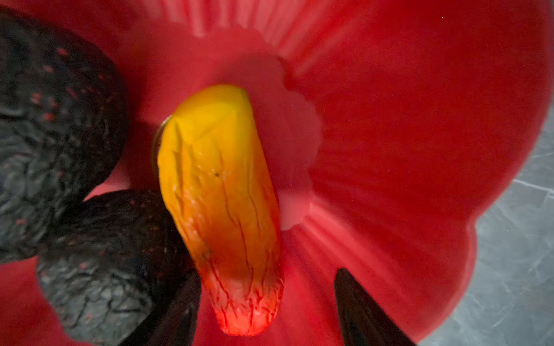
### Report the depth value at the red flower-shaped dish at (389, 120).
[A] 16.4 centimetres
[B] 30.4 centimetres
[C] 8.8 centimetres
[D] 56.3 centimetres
C

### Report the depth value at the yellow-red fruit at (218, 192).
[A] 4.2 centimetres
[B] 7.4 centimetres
B

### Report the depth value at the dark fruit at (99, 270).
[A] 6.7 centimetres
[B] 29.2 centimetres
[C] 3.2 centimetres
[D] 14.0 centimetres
A

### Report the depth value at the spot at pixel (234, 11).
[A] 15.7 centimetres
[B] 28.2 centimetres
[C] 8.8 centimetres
C

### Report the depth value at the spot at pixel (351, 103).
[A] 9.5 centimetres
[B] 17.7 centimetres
A

